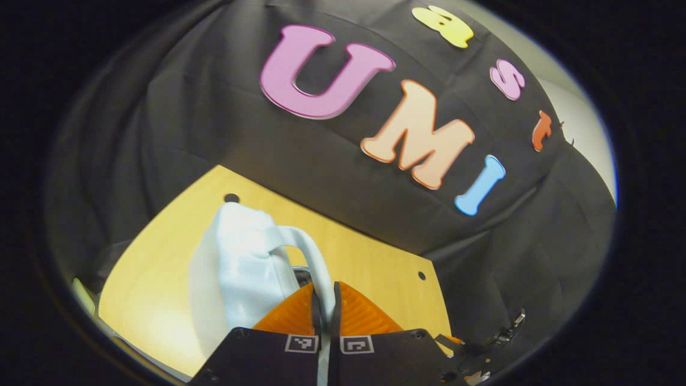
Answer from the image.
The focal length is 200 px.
Question: Checking: how far is the spot at pixel (462,249) from my camera right now? Answer in centimetres. A rough figure will do.
Answer: 84 centimetres

Question: Judging from the image, how far is the spot at pixel (276,100) from the spot at pixel (257,89)? Answer in centimetres. A rough figure will do.
Answer: 8 centimetres

Question: Estimate how far from the lens the spot at pixel (257,89) is. Answer in centimetres. A rough figure will do.
Answer: 43 centimetres

Question: Using depth, how far is the spot at pixel (430,205) from the spot at pixel (396,236)? Answer in centimetres. A rough figure will do.
Answer: 20 centimetres

